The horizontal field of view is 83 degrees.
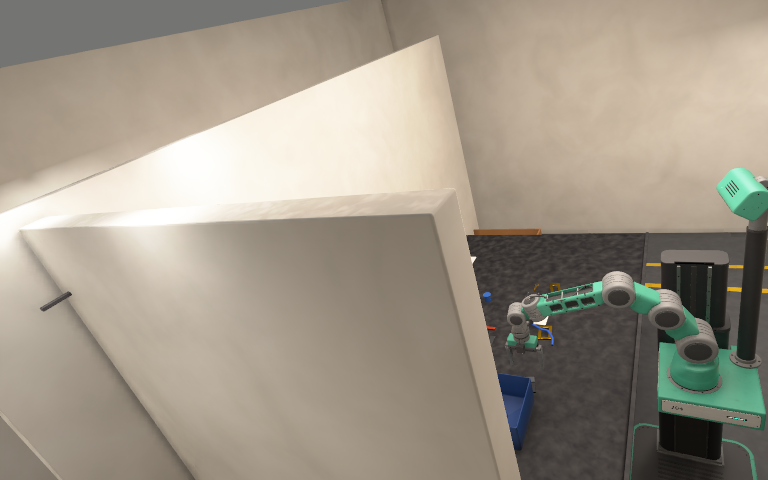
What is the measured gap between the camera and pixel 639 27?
3311mm

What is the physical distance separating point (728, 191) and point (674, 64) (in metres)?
2.595

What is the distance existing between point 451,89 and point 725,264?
3.201m

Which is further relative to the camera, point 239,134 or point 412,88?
point 412,88

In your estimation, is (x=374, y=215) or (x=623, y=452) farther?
(x=623, y=452)

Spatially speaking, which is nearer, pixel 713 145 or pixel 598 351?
pixel 598 351

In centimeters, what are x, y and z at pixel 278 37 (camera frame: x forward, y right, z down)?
(306.7, -74.0, -142.0)

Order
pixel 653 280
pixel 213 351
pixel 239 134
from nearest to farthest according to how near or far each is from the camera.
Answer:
pixel 213 351 < pixel 239 134 < pixel 653 280

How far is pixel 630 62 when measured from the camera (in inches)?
135.77

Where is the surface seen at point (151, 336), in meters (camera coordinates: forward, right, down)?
(1.139, -0.606, 0.251)

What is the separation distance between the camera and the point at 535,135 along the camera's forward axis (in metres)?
4.088

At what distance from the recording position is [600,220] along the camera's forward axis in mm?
4197

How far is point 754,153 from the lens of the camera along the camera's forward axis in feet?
11.027

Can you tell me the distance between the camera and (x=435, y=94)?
3376 millimetres

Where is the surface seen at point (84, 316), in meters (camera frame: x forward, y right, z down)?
(1.324, -0.906, 0.232)

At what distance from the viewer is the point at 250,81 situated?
286.3 centimetres

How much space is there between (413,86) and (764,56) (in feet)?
8.071

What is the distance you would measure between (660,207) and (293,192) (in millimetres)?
3389

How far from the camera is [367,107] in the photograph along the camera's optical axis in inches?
103.23

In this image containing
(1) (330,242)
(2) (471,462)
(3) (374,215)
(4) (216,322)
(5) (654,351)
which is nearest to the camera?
(3) (374,215)

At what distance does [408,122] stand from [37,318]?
2363 millimetres

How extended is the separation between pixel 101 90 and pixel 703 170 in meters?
4.245

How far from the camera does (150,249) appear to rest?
0.896 m
